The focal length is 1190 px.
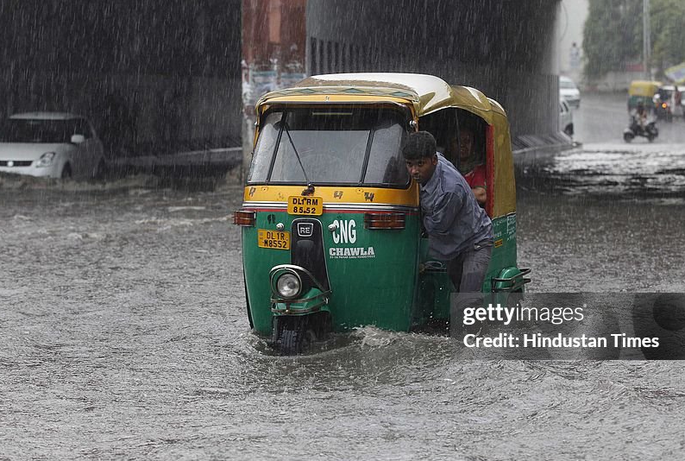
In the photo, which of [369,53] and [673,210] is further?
[369,53]

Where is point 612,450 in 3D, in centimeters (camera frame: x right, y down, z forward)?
(132, 107, 578)

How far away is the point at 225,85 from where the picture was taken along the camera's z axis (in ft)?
130

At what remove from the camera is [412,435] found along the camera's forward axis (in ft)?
19.9

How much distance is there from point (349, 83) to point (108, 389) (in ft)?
9.51

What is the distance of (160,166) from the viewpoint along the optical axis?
3019 cm

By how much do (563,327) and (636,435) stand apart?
2.90 m

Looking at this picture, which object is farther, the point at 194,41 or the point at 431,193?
the point at 194,41

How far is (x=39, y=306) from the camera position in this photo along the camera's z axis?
33.4 ft

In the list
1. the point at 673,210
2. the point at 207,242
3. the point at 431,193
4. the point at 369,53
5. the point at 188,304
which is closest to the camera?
the point at 431,193

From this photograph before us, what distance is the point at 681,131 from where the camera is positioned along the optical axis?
172 ft

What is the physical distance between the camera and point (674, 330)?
900 centimetres

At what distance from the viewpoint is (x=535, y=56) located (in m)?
40.8

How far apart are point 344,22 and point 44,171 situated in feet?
25.8

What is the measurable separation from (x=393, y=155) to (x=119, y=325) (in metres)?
2.77

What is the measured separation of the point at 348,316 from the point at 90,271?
4.88 meters

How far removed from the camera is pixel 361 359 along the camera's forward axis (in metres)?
7.75

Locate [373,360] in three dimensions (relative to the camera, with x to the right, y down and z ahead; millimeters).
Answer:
(199, 842, 7722)

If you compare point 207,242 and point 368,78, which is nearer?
point 368,78

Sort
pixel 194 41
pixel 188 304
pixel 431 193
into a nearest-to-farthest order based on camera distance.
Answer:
pixel 431 193
pixel 188 304
pixel 194 41

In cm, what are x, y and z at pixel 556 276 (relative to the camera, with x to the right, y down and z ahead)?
(211, 45, 1167)

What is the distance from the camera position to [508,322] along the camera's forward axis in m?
8.77

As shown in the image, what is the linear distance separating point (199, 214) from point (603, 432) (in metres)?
12.4
